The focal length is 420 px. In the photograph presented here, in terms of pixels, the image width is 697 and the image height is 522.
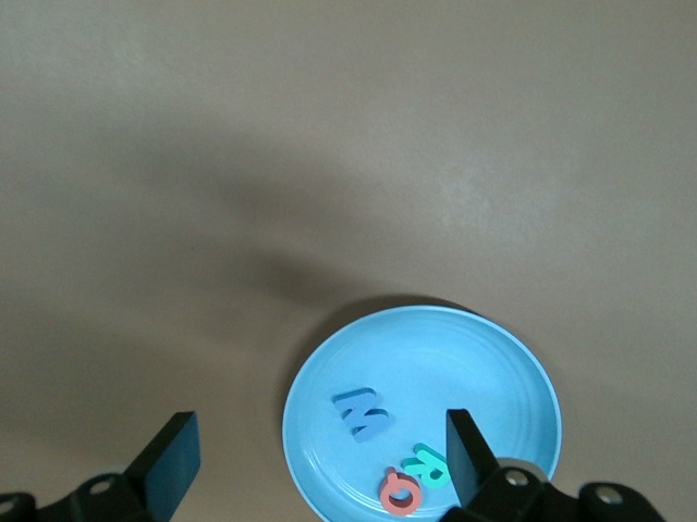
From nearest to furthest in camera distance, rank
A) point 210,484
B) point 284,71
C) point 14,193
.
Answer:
point 284,71
point 14,193
point 210,484

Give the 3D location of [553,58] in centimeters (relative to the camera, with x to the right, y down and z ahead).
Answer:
(13.2, -13.3, 27.1)

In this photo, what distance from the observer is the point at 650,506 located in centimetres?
9.3

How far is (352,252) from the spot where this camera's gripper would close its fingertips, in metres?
0.152

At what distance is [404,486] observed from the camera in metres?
0.320

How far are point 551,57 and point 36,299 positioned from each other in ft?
1.332

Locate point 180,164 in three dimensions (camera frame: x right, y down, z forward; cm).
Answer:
(-12.0, -6.9, 29.4)

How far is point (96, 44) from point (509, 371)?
1.200ft

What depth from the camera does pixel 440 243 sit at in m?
0.296

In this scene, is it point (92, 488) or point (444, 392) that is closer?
point (92, 488)

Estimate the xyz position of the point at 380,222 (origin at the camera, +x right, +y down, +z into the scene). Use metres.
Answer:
(0.021, -0.028, 0.295)

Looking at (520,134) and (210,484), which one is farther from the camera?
(210,484)

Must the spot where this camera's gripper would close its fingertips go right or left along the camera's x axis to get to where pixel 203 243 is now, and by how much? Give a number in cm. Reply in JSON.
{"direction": "left", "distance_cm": 9.6}

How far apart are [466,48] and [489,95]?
0.033 meters

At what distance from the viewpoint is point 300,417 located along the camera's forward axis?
0.307m

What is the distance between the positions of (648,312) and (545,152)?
13.7 cm

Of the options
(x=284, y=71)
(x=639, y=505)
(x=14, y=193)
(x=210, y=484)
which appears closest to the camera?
(x=639, y=505)

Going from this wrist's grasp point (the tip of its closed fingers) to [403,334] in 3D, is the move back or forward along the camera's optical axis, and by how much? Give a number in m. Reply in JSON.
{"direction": "forward", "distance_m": 0.139}

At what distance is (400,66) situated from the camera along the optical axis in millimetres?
276

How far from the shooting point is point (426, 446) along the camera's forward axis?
318 millimetres

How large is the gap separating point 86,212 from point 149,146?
0.069 m

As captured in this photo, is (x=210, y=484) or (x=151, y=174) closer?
(x=151, y=174)

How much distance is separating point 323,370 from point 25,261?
0.238 meters

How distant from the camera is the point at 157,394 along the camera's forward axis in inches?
12.87

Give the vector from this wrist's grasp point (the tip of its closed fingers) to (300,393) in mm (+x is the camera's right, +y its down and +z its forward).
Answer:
(-25, 33, 136)

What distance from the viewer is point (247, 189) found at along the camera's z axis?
0.969ft

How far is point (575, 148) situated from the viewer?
0.280m
